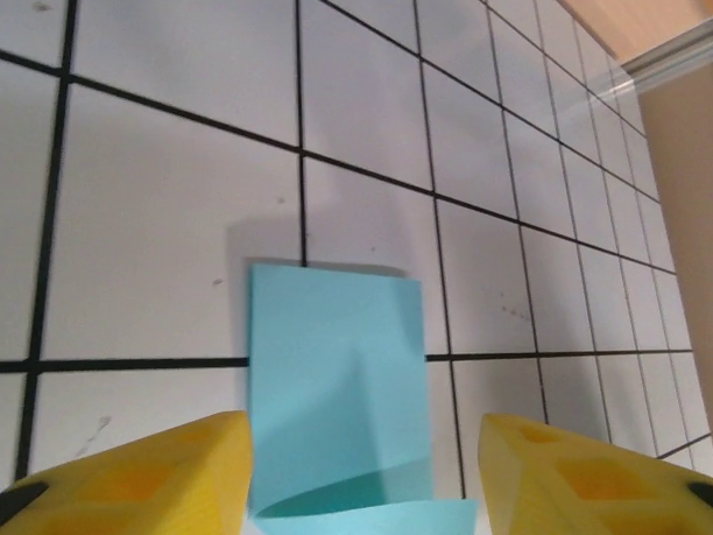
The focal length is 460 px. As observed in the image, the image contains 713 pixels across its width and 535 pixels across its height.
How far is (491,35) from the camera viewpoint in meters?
0.391

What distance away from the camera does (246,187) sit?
7.86 inches

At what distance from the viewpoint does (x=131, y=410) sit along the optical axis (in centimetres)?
15.2

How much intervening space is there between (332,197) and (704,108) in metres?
0.687

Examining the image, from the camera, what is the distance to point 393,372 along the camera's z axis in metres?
0.233

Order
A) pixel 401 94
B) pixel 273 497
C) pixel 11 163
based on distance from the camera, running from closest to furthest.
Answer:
pixel 11 163, pixel 273 497, pixel 401 94

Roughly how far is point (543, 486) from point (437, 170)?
0.823 ft

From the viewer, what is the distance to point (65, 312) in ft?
0.477

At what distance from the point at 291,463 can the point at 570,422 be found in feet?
0.799

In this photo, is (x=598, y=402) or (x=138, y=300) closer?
(x=138, y=300)

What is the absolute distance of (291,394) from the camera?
192mm

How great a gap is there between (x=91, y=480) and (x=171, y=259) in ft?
0.378

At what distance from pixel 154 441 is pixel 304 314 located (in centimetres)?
12.8

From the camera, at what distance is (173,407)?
161 millimetres

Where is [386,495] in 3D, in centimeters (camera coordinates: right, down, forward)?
(1.4, 10.6, 21.3)

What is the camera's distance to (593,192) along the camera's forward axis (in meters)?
0.470

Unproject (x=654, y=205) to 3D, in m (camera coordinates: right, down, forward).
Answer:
(0.396, -0.082, 0.608)

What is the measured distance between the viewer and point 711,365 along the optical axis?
0.605 metres

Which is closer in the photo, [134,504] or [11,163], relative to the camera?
[134,504]

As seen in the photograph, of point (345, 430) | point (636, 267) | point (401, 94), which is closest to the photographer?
point (345, 430)

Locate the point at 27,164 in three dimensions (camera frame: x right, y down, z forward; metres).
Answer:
(-0.106, -0.033, 0.147)

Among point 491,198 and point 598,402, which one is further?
point 598,402

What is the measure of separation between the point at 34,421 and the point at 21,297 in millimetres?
37
